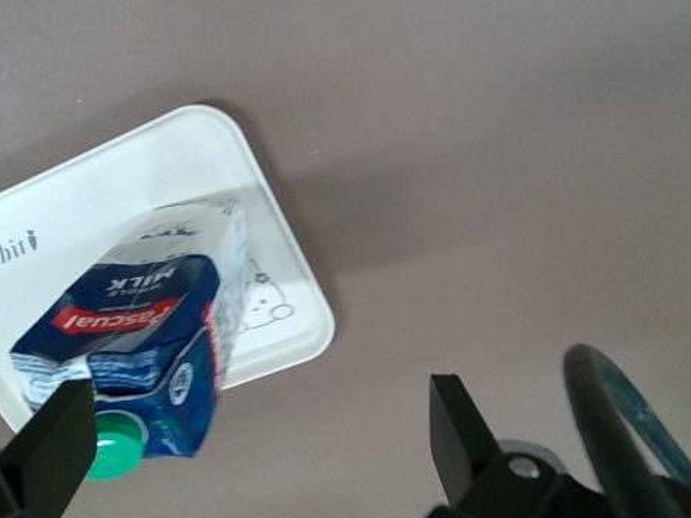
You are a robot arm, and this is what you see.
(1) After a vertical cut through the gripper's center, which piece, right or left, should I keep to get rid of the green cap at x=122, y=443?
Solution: Right
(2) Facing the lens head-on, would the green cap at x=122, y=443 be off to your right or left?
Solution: Right
